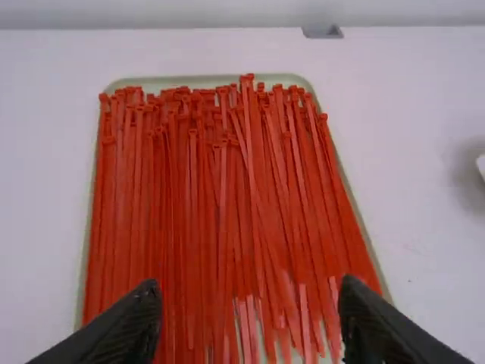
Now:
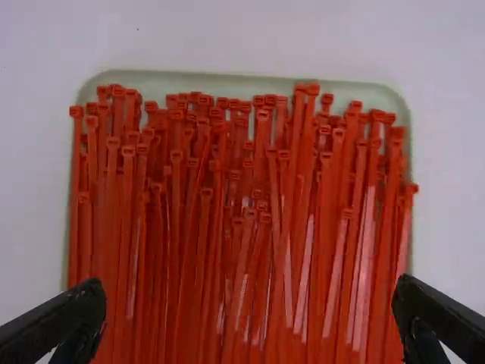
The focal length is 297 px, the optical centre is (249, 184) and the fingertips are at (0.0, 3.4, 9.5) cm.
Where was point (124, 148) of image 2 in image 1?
[137, 107]
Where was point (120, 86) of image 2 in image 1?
[130, 86]
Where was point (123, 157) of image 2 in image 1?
[136, 115]
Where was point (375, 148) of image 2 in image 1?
[296, 103]
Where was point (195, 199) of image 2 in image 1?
[186, 135]
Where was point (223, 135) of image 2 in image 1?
[199, 102]
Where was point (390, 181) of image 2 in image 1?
[310, 117]
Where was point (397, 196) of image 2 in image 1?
[317, 123]
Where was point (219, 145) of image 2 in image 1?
[197, 107]
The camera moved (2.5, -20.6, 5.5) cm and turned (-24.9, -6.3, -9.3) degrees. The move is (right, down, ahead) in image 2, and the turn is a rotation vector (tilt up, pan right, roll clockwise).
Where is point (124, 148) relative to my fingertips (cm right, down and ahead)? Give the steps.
Same point in image 1: (137, 107)
Lens distortion: small
Without the rotation = (137, 107) rotated by (24.9, 6.3, 9.3) degrees = (178, -74)
Parallax in y = -74 − 148 = -222 px
Pixels from centre = -74 − 184 = -258 px
Depth = (focal length × move down − pixels from centre × move ahead) ÷ parallax = (297 × (-20.6) − (-258) × 5.5) ÷ (-222) = (-6118.2 − (-1419)) ÷ (-222) = -4699.2 ÷ (-222) = 21.2 cm
Right of the camera = (x − centre x) × depth ÷ focal length = (124 − 249) × 21.2 ÷ 297 = -8.9 cm
Down from the camera = (y − centre y) × depth ÷ focal length = (148 − 184) × 21.2 ÷ 297 = -2.6 cm
From the fingertips = (right, down, depth) − fingertips = (-8.9, -2.6, 21.2) − (0.0, 3.4, 9.5) = (-8.9, -6.0, 11.7) cm
Between the fingers? no
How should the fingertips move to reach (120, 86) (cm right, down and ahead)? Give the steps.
Same point in image 1: (130, 86)
Lens distortion: small
Without the rotation = (130, 86) rotated by (24.9, 6.3, 9.3) degrees = (170, -108)
Parallax in y = -108 − 86 = -194 px
Pixels from centre = -108 − 184 = -292 px
Depth = (focal length × move down − pixels from centre × move ahead) ÷ parallax = (297 × (-20.6) − (-292) × 5.5) ÷ (-194) = (-6118.2 − (-1606)) ÷ (-194) = -4512.2 ÷ (-194) = 23.3 cm
Right of the camera = (x − centre x) × depth ÷ focal length = (120 − 249) × 23.3 ÷ 297 = -10.1 cm
Down from the camera = (y − centre y) × depth ÷ focal length = (86 − 184) × 23.3 ÷ 297 = -7.7 cm
From the fingertips = (right, down, depth) − fingertips = (-10.1, -7.7, 23.3) − (0.0, 3.4, 9.5) = (-10.1, -11.1, 13.8) cm
Between the fingers? no
